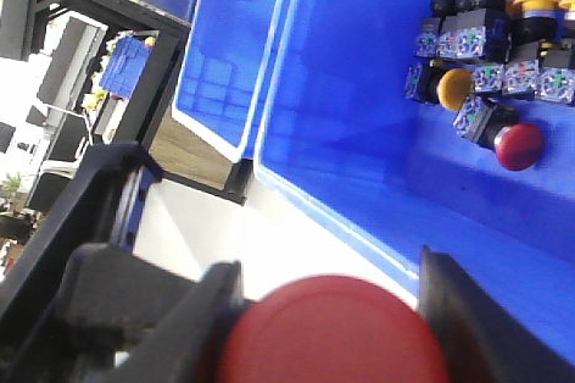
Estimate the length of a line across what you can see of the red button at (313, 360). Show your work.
Actual span ≈ 3.5 cm
Opposite edges: (222, 360), (445, 360)
Apparent span = 445 − 222 = 223 px
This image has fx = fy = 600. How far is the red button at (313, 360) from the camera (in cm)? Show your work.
Depth = focal length × actual span / apparent span = 600 × 3.5 / 223 = 9.4 cm
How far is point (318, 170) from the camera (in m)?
0.57
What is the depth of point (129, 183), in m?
0.19
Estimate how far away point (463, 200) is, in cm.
52.5
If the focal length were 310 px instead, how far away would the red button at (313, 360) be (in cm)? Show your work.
Depth = focal length × actual span / apparent span = 310 × 3.5 / 223 = 4.9 cm
